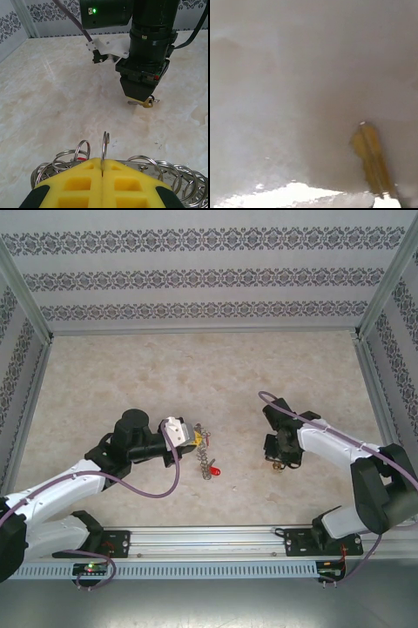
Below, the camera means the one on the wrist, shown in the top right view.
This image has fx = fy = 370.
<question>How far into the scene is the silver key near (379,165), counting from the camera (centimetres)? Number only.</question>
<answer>10.3</answer>
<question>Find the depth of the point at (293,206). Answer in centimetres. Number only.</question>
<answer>11.3</answer>
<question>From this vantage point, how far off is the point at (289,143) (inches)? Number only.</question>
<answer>4.2</answer>
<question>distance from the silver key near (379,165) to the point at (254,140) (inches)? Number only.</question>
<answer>1.4</answer>
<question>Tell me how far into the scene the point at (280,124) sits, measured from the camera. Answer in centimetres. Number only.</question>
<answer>10.5</answer>
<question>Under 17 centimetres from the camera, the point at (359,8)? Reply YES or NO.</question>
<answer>YES</answer>
